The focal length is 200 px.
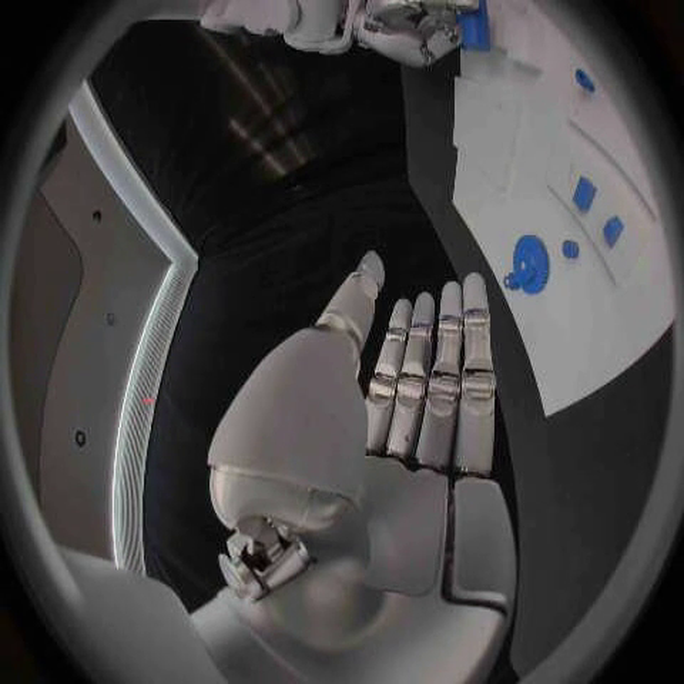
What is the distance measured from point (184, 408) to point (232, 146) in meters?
1.382

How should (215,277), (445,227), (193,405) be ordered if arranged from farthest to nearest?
(215,277) → (193,405) → (445,227)

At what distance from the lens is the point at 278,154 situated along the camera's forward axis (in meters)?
1.028

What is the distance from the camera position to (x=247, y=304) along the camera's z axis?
41.64 inches

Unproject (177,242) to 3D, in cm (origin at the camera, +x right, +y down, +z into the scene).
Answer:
(-134.3, -63.9, 113.2)

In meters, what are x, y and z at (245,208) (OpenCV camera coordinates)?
(-0.786, -0.850, 1.286)

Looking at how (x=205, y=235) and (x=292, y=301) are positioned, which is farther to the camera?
(x=205, y=235)

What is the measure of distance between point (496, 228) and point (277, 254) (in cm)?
116.5

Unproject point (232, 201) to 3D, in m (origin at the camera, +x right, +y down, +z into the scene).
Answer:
(-0.868, -0.876, 1.210)

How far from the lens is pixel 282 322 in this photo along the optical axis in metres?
0.938

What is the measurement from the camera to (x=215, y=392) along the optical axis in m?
0.910

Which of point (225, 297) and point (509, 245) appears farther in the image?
point (225, 297)

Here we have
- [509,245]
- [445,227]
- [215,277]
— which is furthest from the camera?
[215,277]

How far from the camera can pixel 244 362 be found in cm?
92.5

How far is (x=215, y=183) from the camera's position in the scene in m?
1.056

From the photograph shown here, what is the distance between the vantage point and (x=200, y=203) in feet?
3.692

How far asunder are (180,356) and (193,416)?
1.363 feet

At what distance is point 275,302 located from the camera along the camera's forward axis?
3.269 ft

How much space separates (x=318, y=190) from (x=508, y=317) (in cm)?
133.7

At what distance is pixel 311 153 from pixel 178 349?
4.711 feet

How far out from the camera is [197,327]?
1118 millimetres

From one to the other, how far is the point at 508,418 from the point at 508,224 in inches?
10.57
